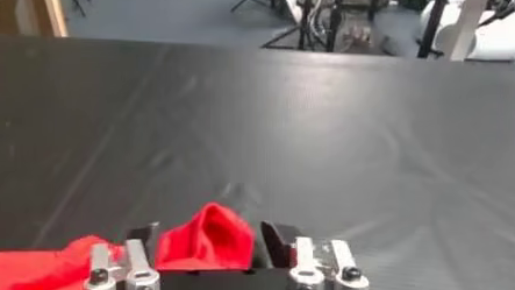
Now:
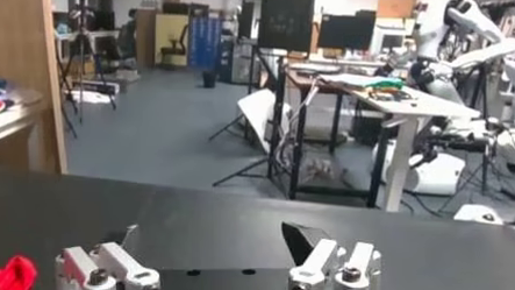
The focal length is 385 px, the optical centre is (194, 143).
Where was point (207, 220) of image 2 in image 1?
[242, 86]
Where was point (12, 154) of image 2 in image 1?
[2, 30]
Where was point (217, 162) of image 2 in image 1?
[242, 35]
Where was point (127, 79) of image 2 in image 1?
out of view
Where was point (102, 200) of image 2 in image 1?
[91, 66]
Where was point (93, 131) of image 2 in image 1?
[103, 8]
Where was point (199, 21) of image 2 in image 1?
out of view
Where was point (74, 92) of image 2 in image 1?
out of view
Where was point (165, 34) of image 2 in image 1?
out of view
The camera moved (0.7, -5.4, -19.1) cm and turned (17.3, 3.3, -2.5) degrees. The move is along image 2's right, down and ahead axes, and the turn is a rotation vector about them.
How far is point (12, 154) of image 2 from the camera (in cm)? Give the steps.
Same point in image 1: (2, 30)
Lens distortion: small
With the camera's turn undone = (2, 30) rotated by (-17.3, -3.3, 2.5) degrees = (-15, 139)
Disparity in x = -15 − 12 = -27 px
Pixels from centre = -15 − 194 = -209 px
Depth = (focal length × move right − pixels from centre × move ahead) / disparity = (385 × 0.7 − (-209) × (-19.1)) / (-27) = (269.5 − 3991.9) / (-27) = -3722.4 / (-27) = 137.9 cm
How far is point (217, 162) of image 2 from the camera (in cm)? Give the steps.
Same point in image 1: (242, 35)
Lens distortion: small
With the camera's turn undone = (242, 35) rotated by (-17.3, -3.3, 2.5) degrees = (220, 156)
Disparity in y = 156 − 162 = -6 px, too small to triangulate
Estimated depth ≈ 302.8 cm
